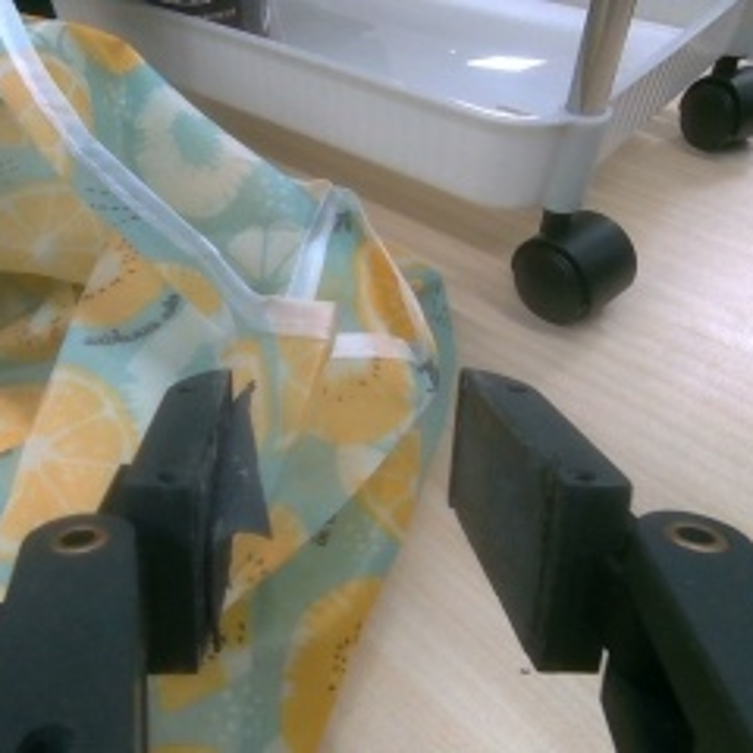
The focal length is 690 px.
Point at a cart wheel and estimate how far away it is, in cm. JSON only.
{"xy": [575, 261], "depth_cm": 23.2}
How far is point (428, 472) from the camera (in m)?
0.21
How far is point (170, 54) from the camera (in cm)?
32.1
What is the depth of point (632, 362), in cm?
23.9
